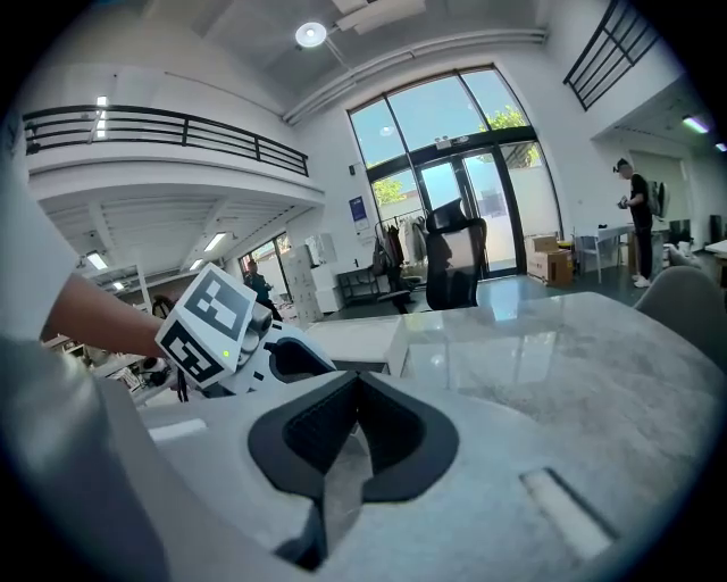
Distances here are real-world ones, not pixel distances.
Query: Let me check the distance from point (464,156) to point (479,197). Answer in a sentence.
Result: The segment joining point (464,156) and point (479,197) has a length of 82.0 cm.
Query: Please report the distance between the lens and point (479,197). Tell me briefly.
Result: Point (479,197) has a depth from the camera of 251.9 cm.
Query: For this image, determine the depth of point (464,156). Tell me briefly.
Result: The camera is separated from point (464,156) by 239.9 cm.
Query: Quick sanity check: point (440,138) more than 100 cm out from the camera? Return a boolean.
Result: True
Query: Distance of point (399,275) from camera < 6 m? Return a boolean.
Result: True
